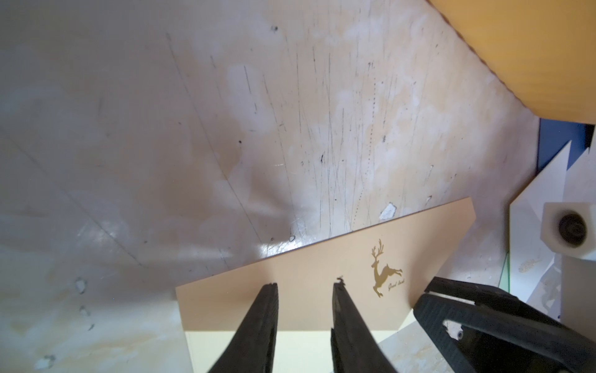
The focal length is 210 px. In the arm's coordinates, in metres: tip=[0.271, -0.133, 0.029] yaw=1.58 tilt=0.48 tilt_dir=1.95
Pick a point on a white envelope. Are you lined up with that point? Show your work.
White envelope: at (531, 207)
Where the gripper would land: (284, 269)
Error right in the image ≈ 0.317 m
Error up in the image ≈ -0.030 m, after correcting for the viewing angle (in raw pixels, the point is above the landing spot)
Image right, in the arm's axes = (cos(yaw), sin(yaw)) = (cos(1.58), sin(1.58)) = (-0.009, 1.000)
Image up, in the arm's axes = (-sin(yaw), cos(yaw)) = (-1.000, -0.009)
Move = error right × image right + error up × image up = 0.317 × (-0.009, 1.000) + (-0.030) × (-1.000, -0.009) = (0.027, 0.317) m
Target = tip + move = (0.271, -0.133) + (0.027, 0.317) = (0.298, 0.184) m
Length of the move = √(0.027² + 0.317²) = 0.318 m
Lined up (within 0.02 m)? 0.318 ≥ 0.02, so no
